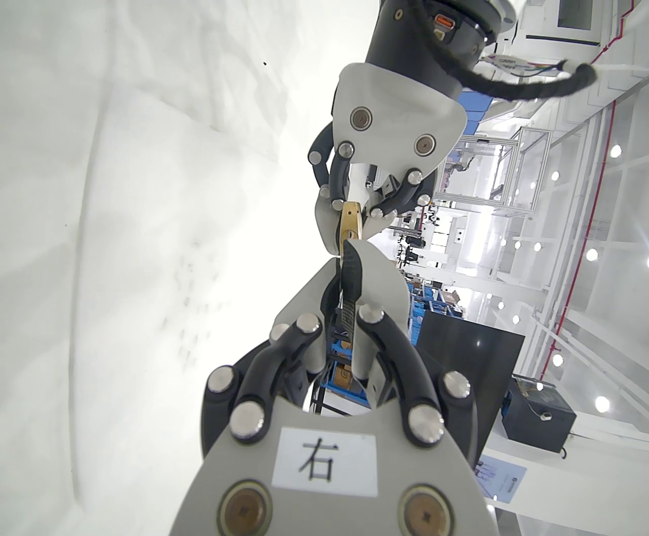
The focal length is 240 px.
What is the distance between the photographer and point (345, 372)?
2.855 m

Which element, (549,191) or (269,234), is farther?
(549,191)

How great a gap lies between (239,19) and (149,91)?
0.103m

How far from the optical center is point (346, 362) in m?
2.612

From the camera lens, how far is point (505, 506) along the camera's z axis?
7.968 ft

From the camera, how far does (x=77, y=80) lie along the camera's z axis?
0.106 metres

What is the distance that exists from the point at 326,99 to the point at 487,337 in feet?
7.329

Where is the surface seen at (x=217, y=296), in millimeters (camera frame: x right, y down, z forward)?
(-102, 36, 226)

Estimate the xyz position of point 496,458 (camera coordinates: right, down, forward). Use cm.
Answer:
(184.3, 215.2, 241.0)

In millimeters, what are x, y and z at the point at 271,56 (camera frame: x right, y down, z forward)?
(-50, -189, 217)

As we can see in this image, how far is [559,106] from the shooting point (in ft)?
20.451

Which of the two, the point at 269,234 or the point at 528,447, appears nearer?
the point at 269,234

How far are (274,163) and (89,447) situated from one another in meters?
0.279

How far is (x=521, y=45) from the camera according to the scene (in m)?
5.800

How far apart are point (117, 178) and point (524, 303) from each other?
27.391 feet

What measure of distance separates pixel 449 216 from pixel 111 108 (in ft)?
26.629

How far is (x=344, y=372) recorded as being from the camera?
112.53 inches

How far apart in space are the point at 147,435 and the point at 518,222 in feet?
28.623

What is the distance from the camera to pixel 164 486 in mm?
211

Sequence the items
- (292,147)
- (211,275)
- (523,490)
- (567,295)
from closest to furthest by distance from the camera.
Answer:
(211,275), (292,147), (523,490), (567,295)

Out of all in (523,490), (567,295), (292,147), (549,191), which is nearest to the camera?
(292,147)

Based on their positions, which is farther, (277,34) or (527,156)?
(527,156)

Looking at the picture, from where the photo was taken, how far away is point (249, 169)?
229mm
